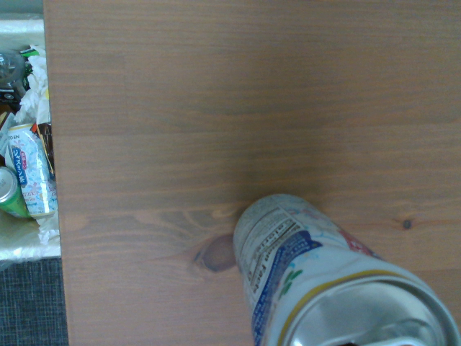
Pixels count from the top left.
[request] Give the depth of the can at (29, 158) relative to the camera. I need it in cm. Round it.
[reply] It's about 66cm away.
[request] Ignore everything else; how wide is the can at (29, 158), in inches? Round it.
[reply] Close to 2in.
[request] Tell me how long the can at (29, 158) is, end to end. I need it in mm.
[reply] Around 141mm, longest side.
